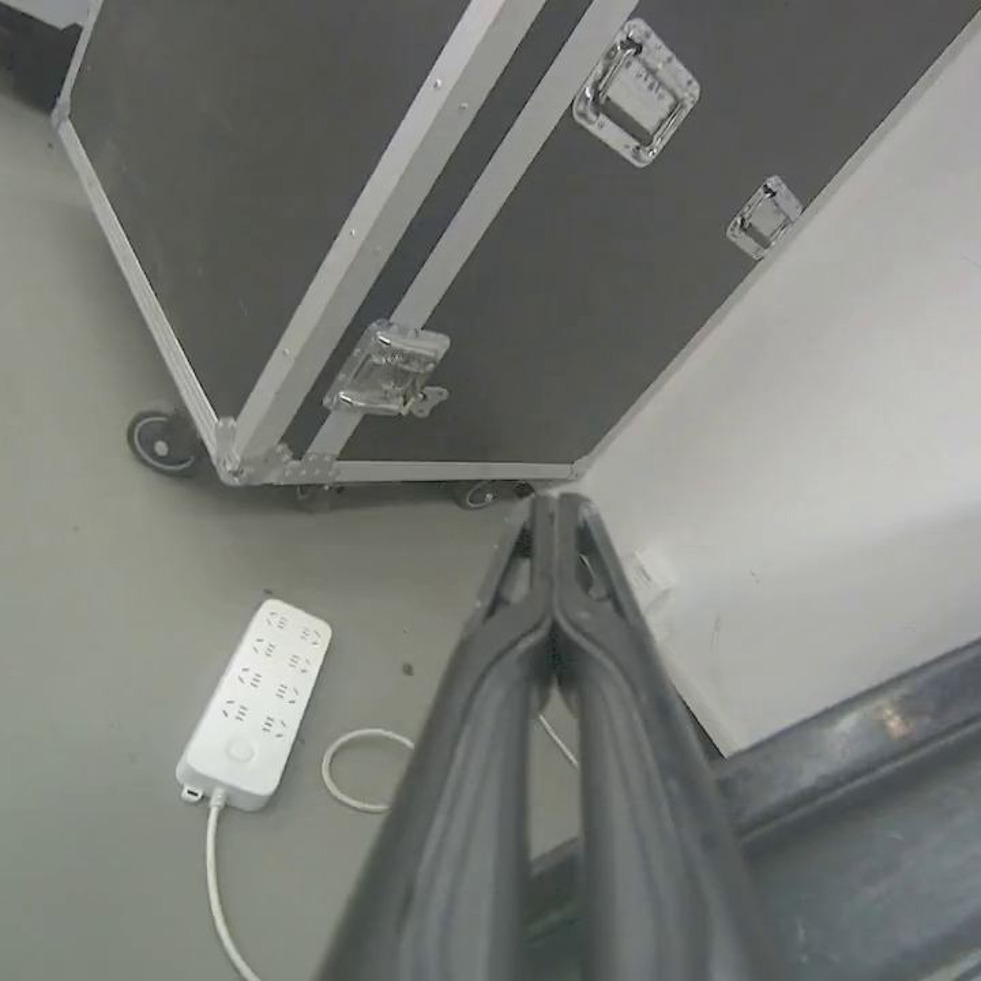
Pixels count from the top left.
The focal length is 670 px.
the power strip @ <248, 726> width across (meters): 0.100
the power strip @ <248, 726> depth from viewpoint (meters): 0.701
